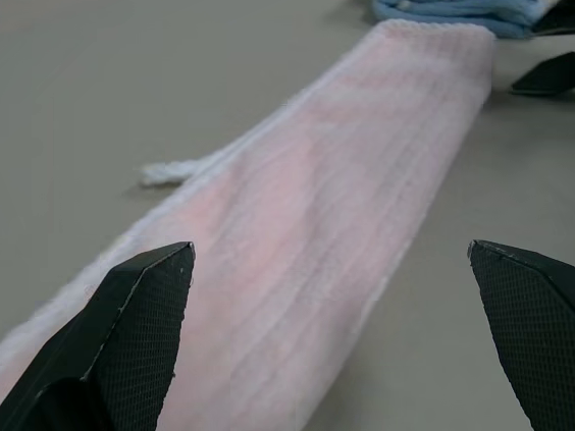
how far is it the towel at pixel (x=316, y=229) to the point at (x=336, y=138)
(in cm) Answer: 8.5 centimetres
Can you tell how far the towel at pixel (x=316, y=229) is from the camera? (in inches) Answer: 7.8 inches
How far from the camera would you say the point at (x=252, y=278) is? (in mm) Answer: 175 millimetres
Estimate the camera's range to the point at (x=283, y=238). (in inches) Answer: 7.6 inches
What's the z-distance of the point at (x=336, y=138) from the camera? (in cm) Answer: 25.8 centimetres
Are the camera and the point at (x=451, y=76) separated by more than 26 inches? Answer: no
